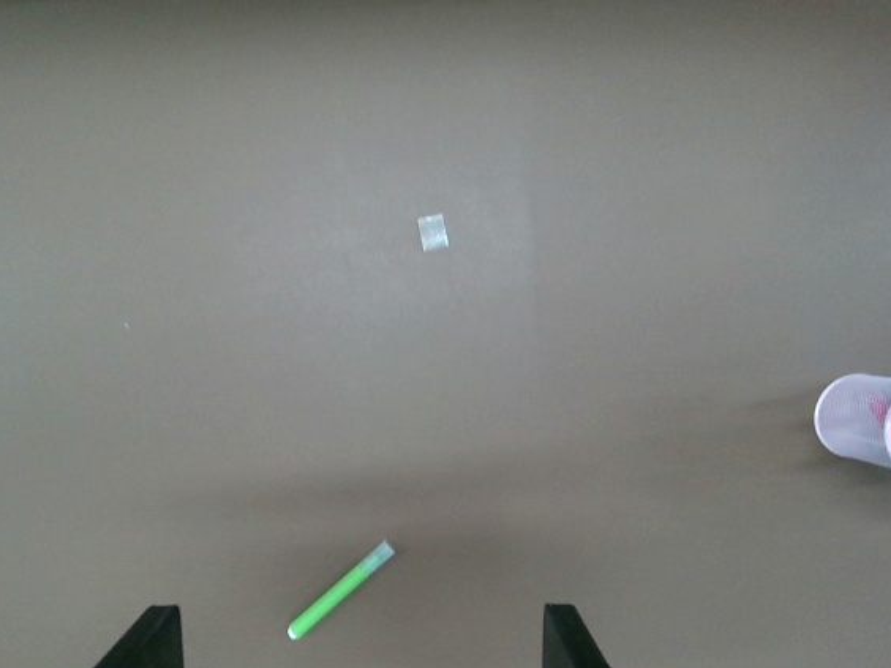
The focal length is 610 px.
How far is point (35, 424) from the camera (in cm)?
59.0
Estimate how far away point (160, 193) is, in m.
0.572
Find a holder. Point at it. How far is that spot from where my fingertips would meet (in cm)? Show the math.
Where the fingertips would meet: at (364, 617), depth ≈ 16.4 cm
Holder: at (857, 420), depth ≈ 54.0 cm
Ahead = object depth − fingertip depth = 54.0 − 16.4 = 37.6 cm
Right of the fingertips ≈ 41.4 cm
Down from the fingertips ≈ -3.1 cm
Straight-line distance = √(ahead² + right² + down²) = √(37.6² + 41.4² + (-3.1)²) = 56.0 cm
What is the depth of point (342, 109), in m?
0.565
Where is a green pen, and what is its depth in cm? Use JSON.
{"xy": [338, 591], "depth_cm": 59.3}
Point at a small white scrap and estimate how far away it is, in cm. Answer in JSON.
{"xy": [435, 232], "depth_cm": 57.5}
